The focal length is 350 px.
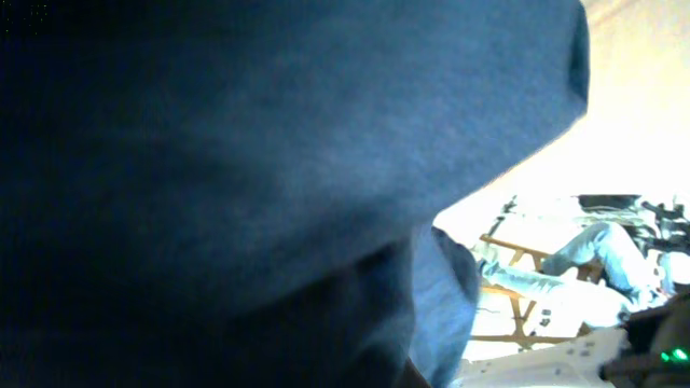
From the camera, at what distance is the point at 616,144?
0.622 metres

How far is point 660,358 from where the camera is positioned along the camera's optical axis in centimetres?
18.9

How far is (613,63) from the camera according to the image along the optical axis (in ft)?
1.901

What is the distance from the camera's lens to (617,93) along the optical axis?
23.32 inches

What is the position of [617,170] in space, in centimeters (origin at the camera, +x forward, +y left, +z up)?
(63.5, -49.3, 4.3)

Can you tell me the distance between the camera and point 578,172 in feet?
2.250

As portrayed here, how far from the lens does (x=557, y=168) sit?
0.709 m

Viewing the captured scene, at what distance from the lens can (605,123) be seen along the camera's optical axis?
62.1 centimetres

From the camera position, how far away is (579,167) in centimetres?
68.1

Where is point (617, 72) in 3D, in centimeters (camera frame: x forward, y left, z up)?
(58.2, -45.2, 20.4)

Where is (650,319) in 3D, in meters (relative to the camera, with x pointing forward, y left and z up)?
(0.220, -0.192, -0.080)

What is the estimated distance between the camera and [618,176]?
636mm
